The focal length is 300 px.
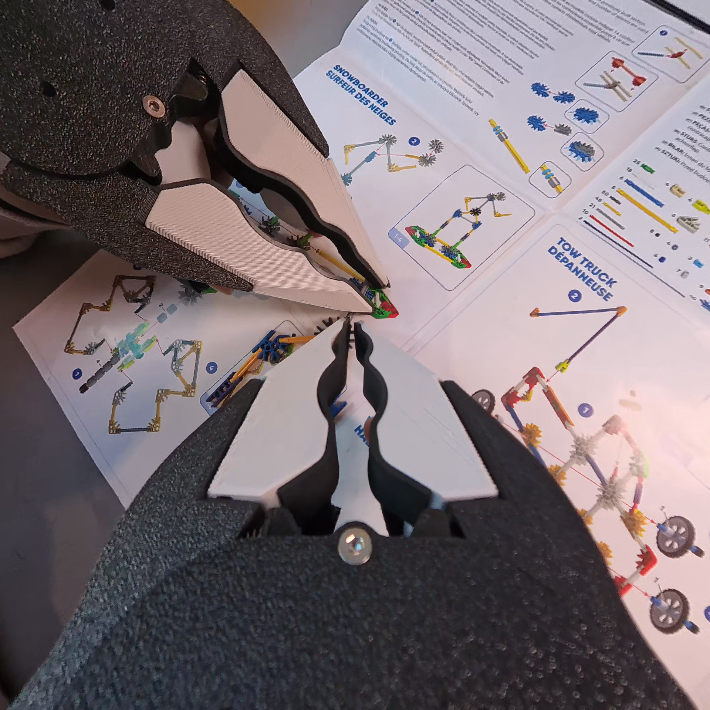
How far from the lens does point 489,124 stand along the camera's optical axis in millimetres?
180

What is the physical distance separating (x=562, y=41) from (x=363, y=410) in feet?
0.84

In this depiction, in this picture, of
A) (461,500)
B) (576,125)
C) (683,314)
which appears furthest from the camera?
(576,125)

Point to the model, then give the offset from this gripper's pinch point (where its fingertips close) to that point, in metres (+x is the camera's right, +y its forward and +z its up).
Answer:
(385, 305), offset (0.017, 0.015, 0.013)

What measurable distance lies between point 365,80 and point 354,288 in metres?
0.16

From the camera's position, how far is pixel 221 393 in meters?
0.17

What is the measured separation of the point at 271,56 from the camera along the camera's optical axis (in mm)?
109

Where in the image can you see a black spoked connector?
(326, 321)

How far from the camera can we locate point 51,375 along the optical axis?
18.6 centimetres

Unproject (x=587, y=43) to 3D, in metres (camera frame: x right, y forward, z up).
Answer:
(0.142, 0.182, 0.190)

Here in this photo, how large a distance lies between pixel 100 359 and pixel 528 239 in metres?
0.26

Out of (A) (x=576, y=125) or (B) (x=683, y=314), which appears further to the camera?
(A) (x=576, y=125)

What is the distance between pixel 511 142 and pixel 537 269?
81mm

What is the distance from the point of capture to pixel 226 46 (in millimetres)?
102

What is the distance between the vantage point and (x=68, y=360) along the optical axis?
186 mm

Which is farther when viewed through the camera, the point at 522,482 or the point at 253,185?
the point at 253,185

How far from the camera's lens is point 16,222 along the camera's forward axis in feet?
0.49

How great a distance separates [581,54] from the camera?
18.1cm

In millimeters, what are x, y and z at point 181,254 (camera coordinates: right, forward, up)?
(-63, 108, 36)
